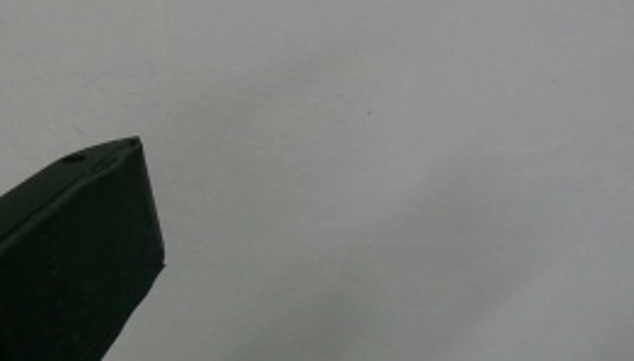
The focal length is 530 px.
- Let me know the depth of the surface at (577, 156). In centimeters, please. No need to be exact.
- roughly 18 centimetres
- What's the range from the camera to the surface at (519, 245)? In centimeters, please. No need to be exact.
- roughly 16 centimetres
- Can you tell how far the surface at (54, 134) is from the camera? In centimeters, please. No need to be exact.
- roughly 18 centimetres
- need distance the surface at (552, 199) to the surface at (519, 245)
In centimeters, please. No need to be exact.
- roughly 2 centimetres
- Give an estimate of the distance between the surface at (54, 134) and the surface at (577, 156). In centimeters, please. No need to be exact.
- roughly 18 centimetres
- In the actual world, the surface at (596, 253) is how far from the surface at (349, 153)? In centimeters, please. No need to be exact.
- roughly 9 centimetres
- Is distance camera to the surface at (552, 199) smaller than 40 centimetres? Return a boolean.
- true
